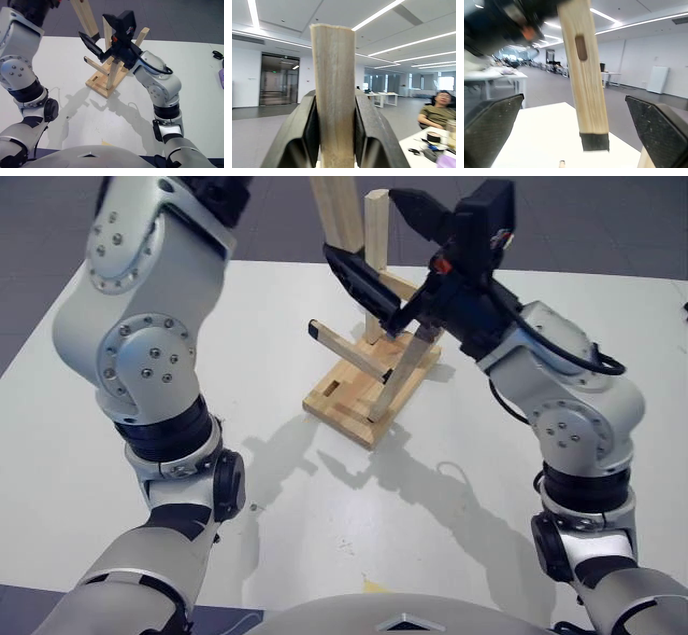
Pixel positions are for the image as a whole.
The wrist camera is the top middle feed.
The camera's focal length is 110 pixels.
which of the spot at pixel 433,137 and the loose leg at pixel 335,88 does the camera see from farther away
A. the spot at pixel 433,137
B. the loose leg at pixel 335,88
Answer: A. the spot at pixel 433,137
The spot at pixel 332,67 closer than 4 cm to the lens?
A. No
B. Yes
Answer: A. No
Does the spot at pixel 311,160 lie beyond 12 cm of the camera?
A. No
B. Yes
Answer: A. No
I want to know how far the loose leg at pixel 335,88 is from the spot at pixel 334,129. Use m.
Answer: 0.027 m.
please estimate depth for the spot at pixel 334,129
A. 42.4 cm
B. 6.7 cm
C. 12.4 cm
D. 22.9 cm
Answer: B. 6.7 cm
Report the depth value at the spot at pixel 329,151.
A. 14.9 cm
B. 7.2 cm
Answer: B. 7.2 cm
